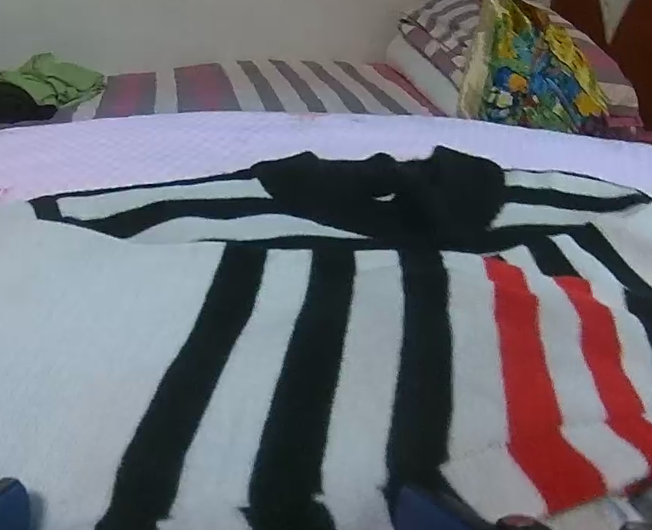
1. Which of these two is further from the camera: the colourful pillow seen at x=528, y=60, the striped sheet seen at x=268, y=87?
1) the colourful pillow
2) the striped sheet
2
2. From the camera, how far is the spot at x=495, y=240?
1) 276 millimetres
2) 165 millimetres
1
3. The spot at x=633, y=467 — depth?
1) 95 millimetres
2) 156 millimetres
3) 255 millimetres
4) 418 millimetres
2
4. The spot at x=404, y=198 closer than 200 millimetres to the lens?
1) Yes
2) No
2
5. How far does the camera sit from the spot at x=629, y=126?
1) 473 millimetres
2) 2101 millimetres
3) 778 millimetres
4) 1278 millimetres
4
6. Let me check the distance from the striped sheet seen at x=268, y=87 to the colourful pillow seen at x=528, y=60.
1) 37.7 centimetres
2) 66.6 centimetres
2
